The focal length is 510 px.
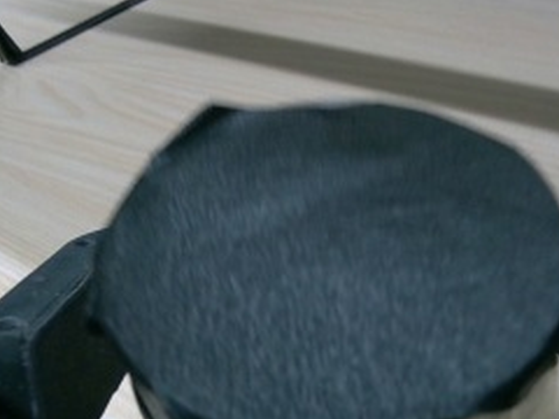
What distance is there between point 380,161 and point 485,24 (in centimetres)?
32.7

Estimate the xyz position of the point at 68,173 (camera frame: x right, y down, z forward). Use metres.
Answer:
(-0.106, -0.018, 0.259)

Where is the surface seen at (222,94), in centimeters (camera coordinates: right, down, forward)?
(-3.3, -6.8, 30.2)

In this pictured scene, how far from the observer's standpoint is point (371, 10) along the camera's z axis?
37.7 centimetres

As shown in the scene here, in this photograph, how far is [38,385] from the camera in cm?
6.4

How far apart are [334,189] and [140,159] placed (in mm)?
215

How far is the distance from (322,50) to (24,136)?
18.8 centimetres

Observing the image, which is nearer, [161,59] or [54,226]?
[54,226]

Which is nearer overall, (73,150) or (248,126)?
(248,126)

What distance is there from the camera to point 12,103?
322 millimetres

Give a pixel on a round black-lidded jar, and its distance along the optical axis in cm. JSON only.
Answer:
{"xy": [331, 278], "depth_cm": 5.3}

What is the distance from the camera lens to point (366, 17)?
36.7 cm

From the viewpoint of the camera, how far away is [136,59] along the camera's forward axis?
35.0 centimetres

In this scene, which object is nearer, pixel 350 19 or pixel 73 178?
pixel 73 178

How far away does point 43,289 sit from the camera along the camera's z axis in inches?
2.89

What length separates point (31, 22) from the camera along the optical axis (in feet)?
1.393

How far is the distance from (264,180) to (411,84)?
0.814 ft

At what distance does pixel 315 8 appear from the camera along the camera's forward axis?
0.389 m
